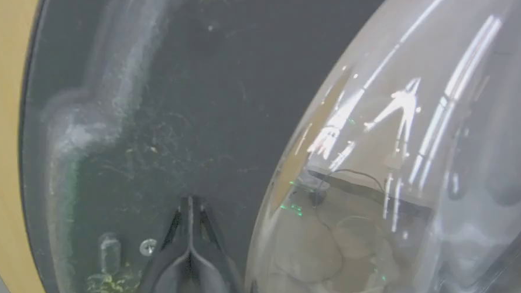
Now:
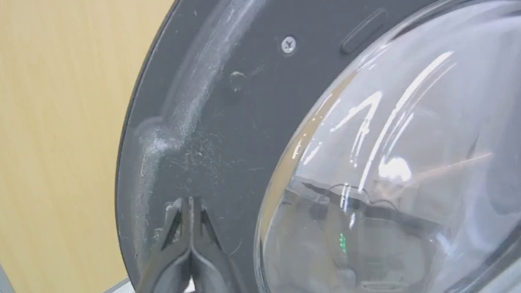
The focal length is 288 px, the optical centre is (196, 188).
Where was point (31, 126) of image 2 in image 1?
[7, 99]
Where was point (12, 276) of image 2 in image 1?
out of view
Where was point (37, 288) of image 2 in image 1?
[20, 267]
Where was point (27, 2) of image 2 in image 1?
out of view
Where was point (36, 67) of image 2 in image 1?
[9, 36]
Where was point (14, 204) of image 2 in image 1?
out of view
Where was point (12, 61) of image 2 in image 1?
out of view
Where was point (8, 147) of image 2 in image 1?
out of view
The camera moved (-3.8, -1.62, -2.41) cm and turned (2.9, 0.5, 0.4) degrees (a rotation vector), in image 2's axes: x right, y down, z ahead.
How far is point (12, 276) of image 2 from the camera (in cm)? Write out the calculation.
Match in image 1: out of view, so can't triangulate
Depth ≈ 63.1 cm
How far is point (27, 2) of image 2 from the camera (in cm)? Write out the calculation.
Match in image 1: out of view, so can't triangulate
Depth ≈ 48.7 cm
